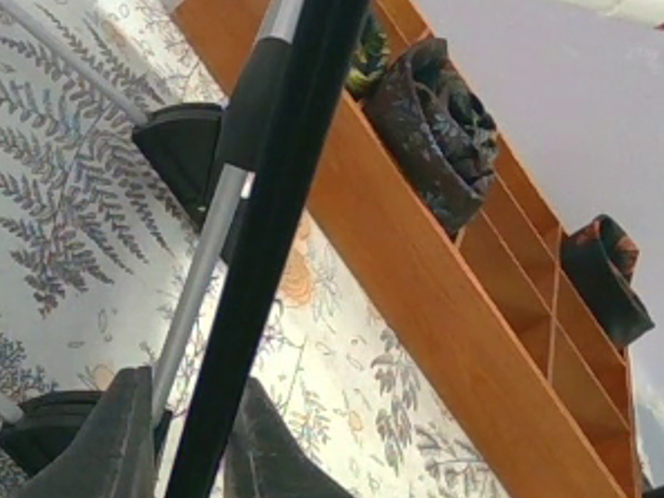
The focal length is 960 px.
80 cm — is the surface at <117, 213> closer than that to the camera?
yes
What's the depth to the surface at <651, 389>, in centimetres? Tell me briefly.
Around 90.7 cm.
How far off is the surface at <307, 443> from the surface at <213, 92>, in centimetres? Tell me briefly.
18.8 cm or so.
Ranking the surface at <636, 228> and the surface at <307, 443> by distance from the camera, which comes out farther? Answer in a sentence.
The surface at <636, 228> sits farther back.
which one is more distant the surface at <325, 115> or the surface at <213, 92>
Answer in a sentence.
The surface at <213, 92> is farther.
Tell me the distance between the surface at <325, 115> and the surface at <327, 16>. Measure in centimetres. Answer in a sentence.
They're about 1.0 cm apart.
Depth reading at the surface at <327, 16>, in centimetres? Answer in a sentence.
It's 9.5 cm away.
